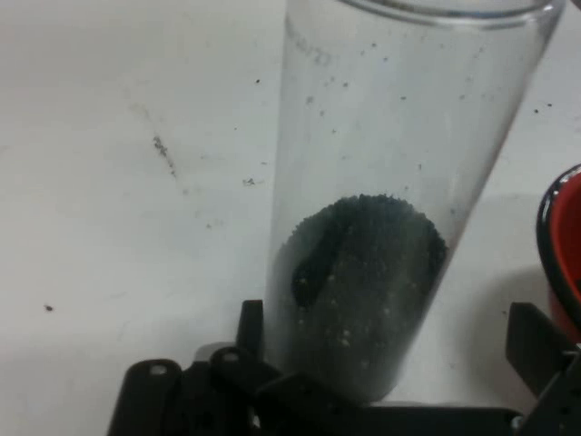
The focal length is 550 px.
The distance from the camera to the spot at pixel (159, 159) is 0.321 metres.
The depth of the spot at pixel (47, 138) is 0.326 metres.
Looking at the spot at pixel (171, 331) and the spot at pixel (457, 248), what sits nearer the lens is the spot at pixel (171, 331).
The spot at pixel (262, 158) lies at roughly 0.329 metres from the camera.
Of the spot at pixel (412, 368) and the spot at pixel (201, 253), the camera is farther from the spot at pixel (201, 253).
